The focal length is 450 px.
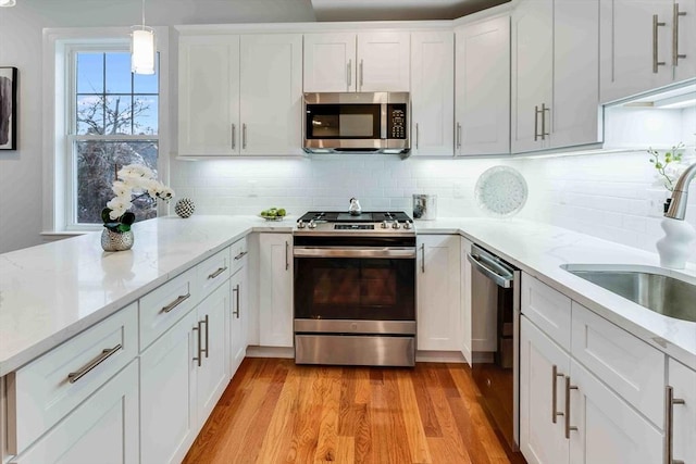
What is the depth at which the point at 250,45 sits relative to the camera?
3.26m

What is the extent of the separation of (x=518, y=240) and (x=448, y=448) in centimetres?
110

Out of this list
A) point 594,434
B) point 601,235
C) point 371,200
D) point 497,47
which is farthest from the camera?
point 371,200

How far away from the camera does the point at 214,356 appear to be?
227 centimetres

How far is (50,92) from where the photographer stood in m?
3.60

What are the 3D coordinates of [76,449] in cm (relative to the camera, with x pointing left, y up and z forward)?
(64, -52, 107)

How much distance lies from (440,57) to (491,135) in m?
0.68

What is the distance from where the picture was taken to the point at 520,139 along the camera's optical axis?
276 cm

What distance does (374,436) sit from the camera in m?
2.18

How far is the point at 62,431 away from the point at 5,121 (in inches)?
142

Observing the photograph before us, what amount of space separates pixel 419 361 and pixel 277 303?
105cm

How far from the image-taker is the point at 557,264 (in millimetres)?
1747

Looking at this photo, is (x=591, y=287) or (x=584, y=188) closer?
(x=591, y=287)

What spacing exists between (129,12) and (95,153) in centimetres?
118

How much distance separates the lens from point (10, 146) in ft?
11.9

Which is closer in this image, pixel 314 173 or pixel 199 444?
pixel 199 444

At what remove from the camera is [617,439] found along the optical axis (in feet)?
3.79

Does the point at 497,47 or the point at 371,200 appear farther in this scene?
the point at 371,200

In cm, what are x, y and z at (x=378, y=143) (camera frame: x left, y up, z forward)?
(-22, 62, 315)

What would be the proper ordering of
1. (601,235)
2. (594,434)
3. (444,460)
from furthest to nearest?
(601,235) > (444,460) > (594,434)

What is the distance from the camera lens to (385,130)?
124 inches

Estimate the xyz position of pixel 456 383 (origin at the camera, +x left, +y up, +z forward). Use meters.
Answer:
(-0.67, -0.93, 2.78)

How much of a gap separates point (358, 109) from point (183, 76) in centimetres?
132
